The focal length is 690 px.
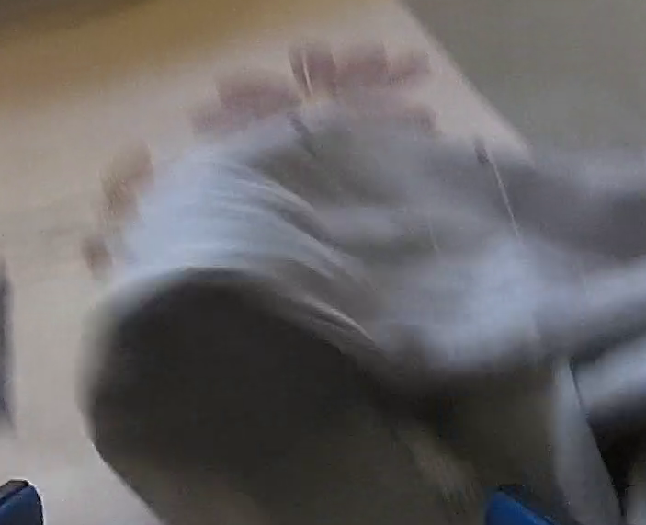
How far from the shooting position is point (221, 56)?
0.344m

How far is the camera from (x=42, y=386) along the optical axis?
21.2cm

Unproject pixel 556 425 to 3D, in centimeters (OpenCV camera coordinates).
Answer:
(5.5, 3.7, 15.0)

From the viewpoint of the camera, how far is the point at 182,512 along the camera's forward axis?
160mm

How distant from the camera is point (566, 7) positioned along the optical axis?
1.137 ft

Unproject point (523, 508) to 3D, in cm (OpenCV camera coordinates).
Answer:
(3.9, 4.6, 12.2)

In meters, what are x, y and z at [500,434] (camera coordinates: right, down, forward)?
(0.043, 0.041, 0.158)

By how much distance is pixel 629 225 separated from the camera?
21.3cm

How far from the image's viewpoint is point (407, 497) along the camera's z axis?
0.167 m

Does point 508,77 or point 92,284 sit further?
point 508,77

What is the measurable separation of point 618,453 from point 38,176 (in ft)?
0.856

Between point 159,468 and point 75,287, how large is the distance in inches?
4.26

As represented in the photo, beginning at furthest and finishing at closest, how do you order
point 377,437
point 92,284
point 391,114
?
1. point 391,114
2. point 92,284
3. point 377,437

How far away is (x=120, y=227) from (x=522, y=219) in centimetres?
15.1

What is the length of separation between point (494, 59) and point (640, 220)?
134 mm

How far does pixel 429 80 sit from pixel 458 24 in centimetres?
5.7

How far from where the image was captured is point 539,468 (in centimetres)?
15.1

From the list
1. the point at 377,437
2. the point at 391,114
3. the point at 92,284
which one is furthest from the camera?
the point at 391,114

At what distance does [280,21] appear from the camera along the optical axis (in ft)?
1.184

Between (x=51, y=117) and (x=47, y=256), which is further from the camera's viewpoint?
(x=51, y=117)

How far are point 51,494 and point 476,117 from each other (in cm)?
22.1

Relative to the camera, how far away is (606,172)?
226 millimetres

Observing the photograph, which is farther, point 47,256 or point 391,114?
point 391,114
